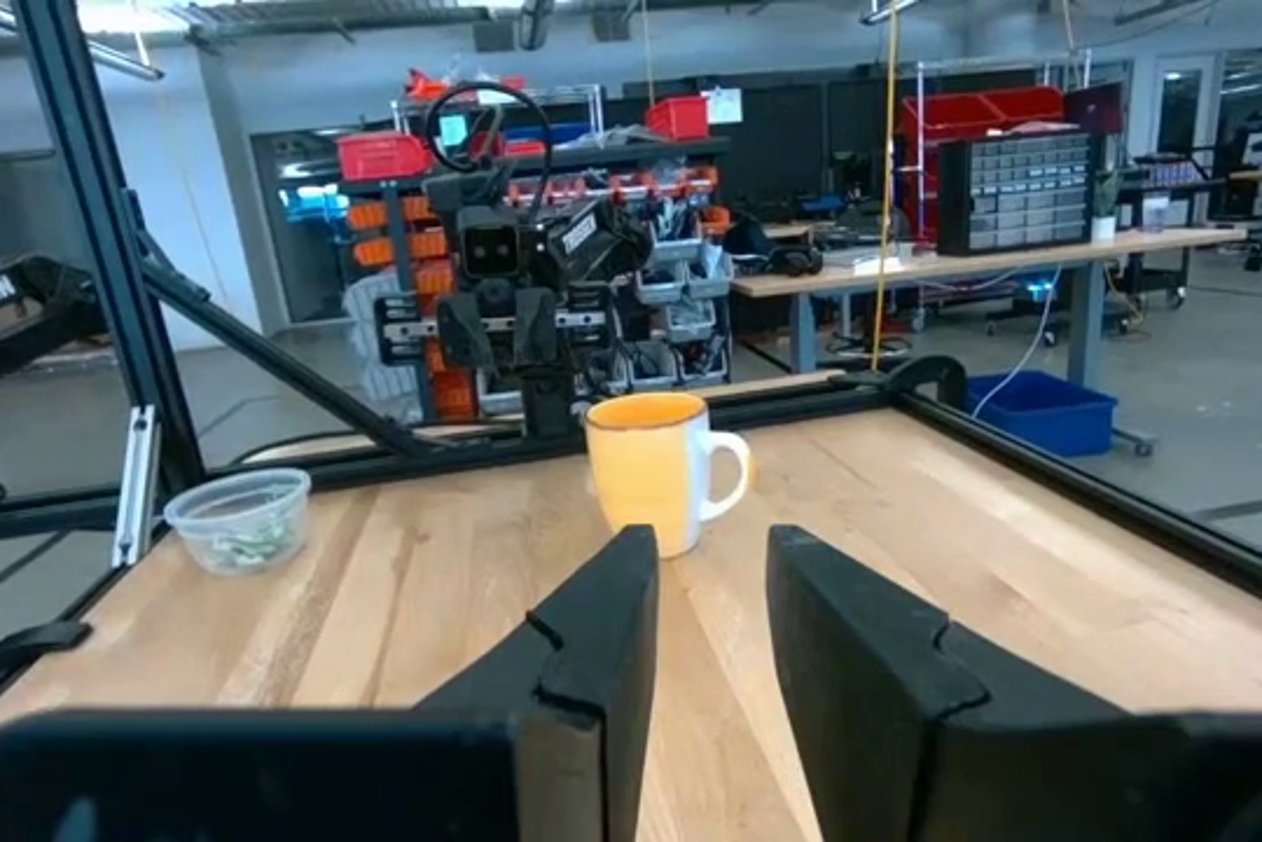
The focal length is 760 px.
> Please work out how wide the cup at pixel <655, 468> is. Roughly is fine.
Around 12 centimeters.
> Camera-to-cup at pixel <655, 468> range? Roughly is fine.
Around 50 centimeters.
